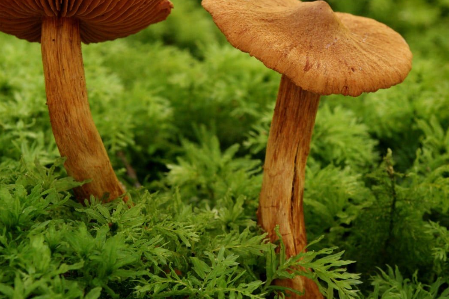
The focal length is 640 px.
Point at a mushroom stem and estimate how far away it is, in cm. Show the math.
Pixel: (74, 111)
Edges: (50, 17), (97, 197)
Span in pixels = sqrt((97 - 50)^2 + (197 - 17)^2) = 186 px
True span: about 5.1 cm
Distance from the camera = focal length * true span / span in pixels = 640 * 5.1 / 186 = 17.5 cm
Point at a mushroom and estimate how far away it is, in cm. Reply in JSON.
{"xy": [60, 31], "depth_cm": 17.5}
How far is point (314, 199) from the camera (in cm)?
20.1
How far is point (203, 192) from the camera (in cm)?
20.7
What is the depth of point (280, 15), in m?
0.171
